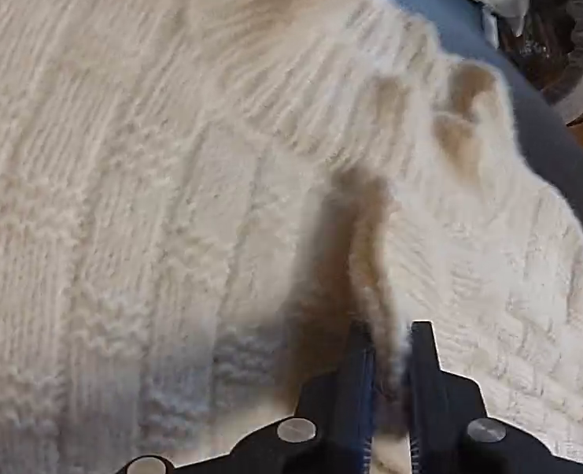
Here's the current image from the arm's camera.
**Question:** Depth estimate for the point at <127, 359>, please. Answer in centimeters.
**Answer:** About 9.3 cm from the camera.

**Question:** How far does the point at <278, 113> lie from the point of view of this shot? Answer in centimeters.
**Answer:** About 12.5 cm.

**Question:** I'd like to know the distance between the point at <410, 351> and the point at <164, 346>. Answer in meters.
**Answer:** They're about 0.056 m apart.

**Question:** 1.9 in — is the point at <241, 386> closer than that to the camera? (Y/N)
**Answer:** N

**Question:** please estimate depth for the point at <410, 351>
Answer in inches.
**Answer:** It's roughly 4.3 in from the lens.

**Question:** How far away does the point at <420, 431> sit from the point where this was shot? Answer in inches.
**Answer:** Approximately 3.2 in.

